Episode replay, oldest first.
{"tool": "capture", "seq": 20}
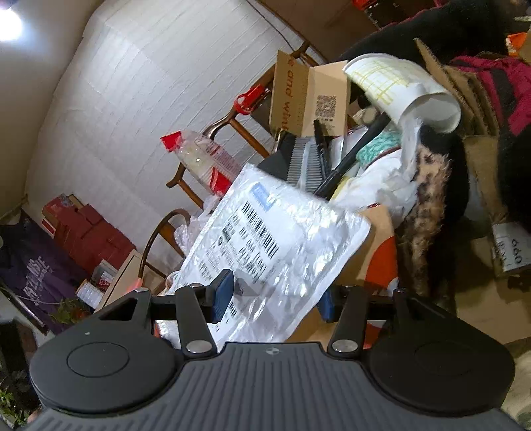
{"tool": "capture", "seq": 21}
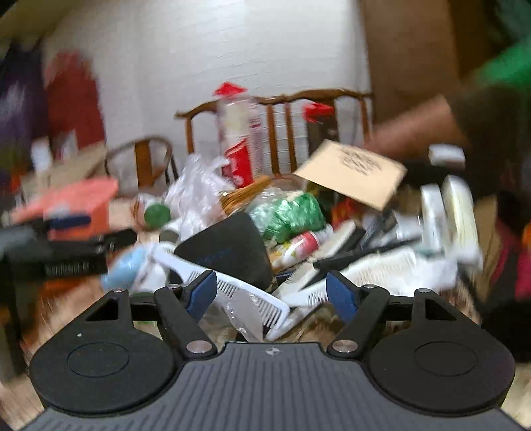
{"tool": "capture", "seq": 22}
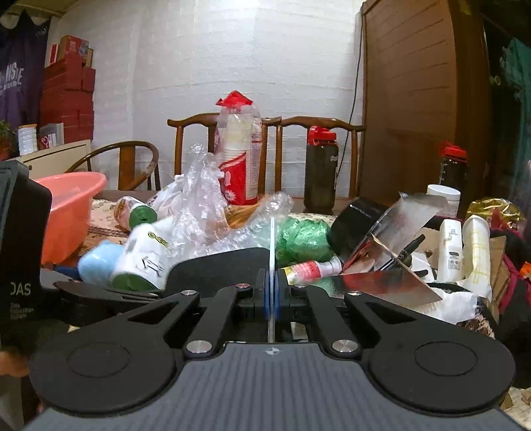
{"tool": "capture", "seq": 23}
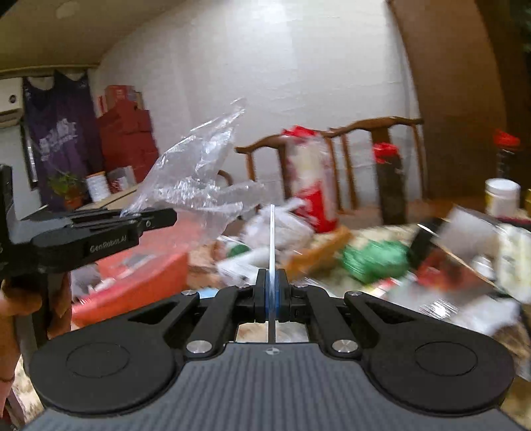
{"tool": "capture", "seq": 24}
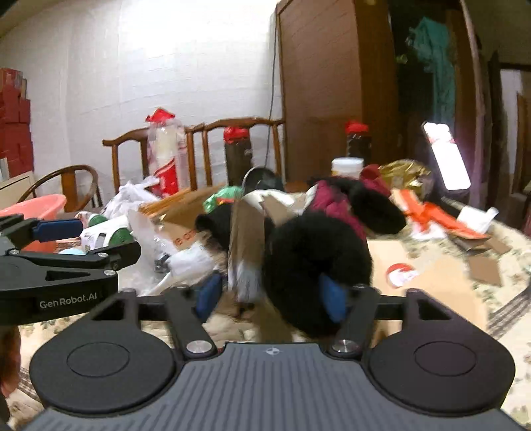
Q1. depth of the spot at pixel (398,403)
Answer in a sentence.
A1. It's about 0.034 meters away.

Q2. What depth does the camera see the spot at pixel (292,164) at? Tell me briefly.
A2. 1.468 meters.

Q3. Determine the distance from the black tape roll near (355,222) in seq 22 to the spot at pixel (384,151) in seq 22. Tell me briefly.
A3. Straight line: 1.013 meters.

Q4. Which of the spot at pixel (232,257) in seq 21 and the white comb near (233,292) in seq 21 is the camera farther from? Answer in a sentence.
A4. The spot at pixel (232,257) in seq 21 is further away.

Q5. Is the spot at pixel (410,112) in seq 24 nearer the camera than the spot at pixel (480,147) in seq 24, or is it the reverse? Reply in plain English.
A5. The spot at pixel (410,112) in seq 24, by the look of it.

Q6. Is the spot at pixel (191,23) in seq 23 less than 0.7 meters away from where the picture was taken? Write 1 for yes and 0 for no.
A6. 0

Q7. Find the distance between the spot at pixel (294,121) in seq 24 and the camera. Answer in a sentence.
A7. Its depth is about 1.338 meters.

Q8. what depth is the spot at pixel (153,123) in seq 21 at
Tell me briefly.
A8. 1.355 meters.

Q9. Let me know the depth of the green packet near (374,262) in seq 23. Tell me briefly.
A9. Depth: 0.303 meters.

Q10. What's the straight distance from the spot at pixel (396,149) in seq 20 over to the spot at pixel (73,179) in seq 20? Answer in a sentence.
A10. My estimate is 1.989 meters.

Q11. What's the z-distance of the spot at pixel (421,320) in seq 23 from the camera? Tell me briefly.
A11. Approximately 0.062 meters.

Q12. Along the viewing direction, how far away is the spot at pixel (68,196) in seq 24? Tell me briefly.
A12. About 1.116 meters.

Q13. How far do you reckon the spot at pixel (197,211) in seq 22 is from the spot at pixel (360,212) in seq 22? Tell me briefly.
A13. Somewhere around 0.166 meters.

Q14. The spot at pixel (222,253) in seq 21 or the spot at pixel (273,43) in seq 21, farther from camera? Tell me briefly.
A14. Looks like the spot at pixel (273,43) in seq 21.

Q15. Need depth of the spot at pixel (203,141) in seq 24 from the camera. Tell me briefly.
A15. About 1.173 meters from the camera.

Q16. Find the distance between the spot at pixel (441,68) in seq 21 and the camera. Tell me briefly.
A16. Estimated at 0.540 meters.

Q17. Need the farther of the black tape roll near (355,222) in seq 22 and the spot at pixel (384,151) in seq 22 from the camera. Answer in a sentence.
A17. The more distant is the spot at pixel (384,151) in seq 22.

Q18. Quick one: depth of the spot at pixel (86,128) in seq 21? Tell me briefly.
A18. Estimated at 1.189 meters.

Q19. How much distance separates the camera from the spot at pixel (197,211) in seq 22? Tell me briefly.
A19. Roughly 0.244 meters from the viewpoint.

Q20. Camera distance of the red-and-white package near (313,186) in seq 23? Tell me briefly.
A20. Roughly 0.524 meters from the viewpoint.

